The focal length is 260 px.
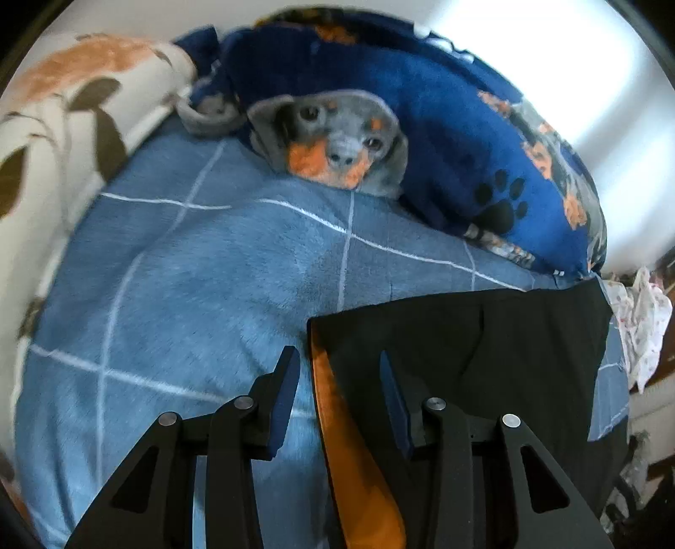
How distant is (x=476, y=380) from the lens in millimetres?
154

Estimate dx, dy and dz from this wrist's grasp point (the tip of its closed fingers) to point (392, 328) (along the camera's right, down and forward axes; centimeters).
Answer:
(3.4, -0.9, 2.4)

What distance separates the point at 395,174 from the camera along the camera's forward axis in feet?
0.608

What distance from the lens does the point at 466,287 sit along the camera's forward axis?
205mm

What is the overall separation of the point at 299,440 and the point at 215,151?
21.8 centimetres

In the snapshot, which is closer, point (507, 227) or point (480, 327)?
point (480, 327)

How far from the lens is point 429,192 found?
196mm

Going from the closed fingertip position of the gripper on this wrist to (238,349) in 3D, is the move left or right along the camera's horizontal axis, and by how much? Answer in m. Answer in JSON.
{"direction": "left", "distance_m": 0.051}

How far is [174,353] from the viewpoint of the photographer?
10.7 cm

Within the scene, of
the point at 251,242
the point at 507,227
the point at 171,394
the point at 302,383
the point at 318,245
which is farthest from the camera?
the point at 507,227

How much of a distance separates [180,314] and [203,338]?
18mm

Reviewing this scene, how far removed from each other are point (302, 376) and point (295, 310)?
0.037 meters

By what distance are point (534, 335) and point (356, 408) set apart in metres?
0.197

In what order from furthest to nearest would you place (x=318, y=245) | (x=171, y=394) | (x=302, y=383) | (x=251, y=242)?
(x=318, y=245), (x=251, y=242), (x=302, y=383), (x=171, y=394)

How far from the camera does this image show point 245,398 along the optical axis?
76 mm

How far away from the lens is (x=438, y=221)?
0.715 ft

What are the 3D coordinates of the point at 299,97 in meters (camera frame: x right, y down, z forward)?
(-0.031, -0.149, 0.164)

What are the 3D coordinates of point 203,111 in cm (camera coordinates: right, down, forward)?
(-12.1, -15.6, 16.9)

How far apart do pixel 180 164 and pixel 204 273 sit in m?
0.108

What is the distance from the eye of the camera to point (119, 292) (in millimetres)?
102

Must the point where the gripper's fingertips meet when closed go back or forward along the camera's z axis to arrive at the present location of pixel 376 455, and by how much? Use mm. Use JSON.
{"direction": "back", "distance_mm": 20}

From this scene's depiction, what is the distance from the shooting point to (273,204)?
16.5 cm

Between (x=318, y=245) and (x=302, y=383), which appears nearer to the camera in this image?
(x=302, y=383)

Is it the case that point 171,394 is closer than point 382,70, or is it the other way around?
point 171,394

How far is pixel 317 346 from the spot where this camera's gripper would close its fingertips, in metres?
0.012

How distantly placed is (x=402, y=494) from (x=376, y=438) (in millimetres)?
36

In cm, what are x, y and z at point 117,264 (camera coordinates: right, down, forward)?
(-12.8, -1.2, 11.0)
